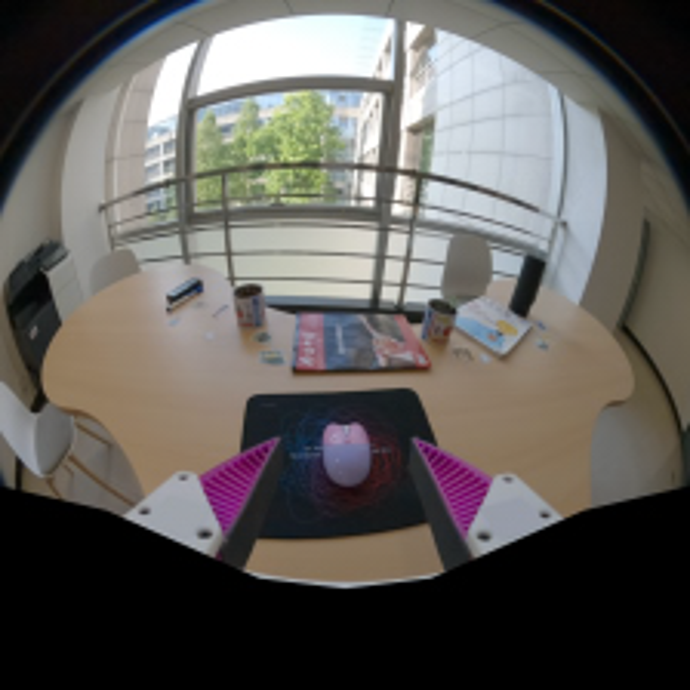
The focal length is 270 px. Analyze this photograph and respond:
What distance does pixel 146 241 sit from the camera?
168.9 cm

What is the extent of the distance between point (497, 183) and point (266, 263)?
2017 millimetres

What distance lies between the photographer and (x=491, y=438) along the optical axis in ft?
1.300

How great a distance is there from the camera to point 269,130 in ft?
4.327

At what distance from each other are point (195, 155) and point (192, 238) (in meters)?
0.686

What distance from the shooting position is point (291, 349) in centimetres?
55.8

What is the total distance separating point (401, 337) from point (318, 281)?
57.67 inches

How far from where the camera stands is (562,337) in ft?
2.278

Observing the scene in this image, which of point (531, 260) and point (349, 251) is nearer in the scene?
point (531, 260)

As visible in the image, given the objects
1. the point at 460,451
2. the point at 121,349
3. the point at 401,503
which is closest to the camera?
the point at 401,503

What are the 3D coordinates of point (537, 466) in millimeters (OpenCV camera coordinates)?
(336, 214, 341)

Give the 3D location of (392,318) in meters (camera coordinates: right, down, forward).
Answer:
(0.120, -0.064, 0.675)

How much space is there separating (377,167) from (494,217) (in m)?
0.970

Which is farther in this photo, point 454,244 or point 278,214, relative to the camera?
point 278,214

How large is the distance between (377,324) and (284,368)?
25.2cm

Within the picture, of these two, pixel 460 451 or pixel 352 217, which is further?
pixel 352 217

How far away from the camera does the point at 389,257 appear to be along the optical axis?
1.846m

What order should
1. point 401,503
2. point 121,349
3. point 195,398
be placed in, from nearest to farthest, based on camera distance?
point 401,503 → point 195,398 → point 121,349

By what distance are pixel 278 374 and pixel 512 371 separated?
52.2 cm

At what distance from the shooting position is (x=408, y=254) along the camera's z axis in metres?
1.802

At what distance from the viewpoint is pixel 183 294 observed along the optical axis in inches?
27.45

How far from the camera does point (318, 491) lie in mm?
321

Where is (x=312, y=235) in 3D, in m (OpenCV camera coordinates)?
(-0.229, -0.759, 1.775)
